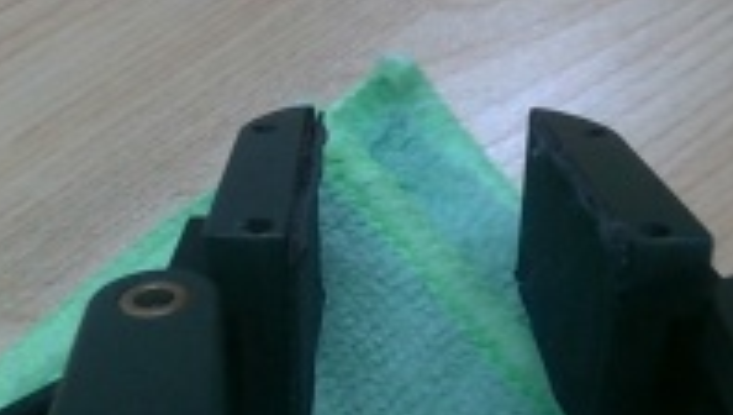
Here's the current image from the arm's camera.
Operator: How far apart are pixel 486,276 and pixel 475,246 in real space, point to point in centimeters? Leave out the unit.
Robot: 0.4
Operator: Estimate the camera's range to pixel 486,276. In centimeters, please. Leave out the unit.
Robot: 10.5
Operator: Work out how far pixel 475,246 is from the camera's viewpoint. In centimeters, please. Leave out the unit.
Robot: 10.6
